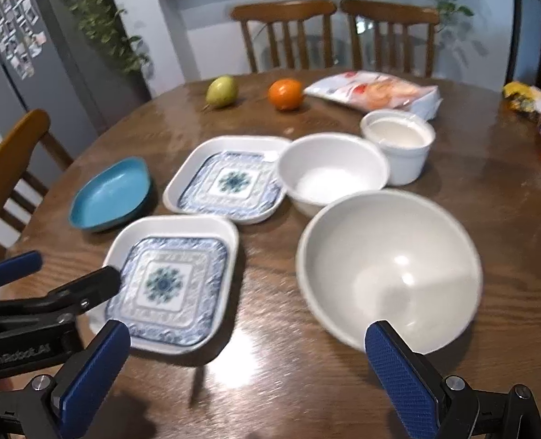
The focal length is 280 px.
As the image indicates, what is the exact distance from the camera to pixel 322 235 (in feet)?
0.739

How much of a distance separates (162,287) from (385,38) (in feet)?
4.290

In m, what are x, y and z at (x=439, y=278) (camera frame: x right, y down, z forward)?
(0.143, 0.046, 0.204)

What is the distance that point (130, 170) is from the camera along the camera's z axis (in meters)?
0.387

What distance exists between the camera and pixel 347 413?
169mm

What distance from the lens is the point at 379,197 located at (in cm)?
23.3

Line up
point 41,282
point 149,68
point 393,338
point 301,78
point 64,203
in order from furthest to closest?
point 149,68
point 301,78
point 64,203
point 41,282
point 393,338

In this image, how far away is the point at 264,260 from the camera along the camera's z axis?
0.888 ft

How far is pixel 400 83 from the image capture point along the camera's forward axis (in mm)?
393

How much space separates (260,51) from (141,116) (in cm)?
91.6

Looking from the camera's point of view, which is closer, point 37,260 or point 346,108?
point 37,260

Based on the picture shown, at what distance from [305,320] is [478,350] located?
0.162 meters

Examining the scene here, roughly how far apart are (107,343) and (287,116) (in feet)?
1.441

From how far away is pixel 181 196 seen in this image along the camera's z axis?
0.346 meters

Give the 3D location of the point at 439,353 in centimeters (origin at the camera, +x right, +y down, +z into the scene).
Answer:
(14.3, 10.6, 18.6)

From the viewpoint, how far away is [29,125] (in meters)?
0.473

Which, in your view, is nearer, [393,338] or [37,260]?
[393,338]

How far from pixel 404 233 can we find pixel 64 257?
408 millimetres

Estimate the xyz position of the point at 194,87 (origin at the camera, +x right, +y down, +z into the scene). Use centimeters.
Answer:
(-18.2, -33.4, 63.6)

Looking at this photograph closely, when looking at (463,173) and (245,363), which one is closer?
(245,363)

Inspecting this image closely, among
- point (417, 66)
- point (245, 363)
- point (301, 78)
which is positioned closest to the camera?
point (245, 363)

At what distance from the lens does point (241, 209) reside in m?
0.318

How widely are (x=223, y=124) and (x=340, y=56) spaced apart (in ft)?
3.532
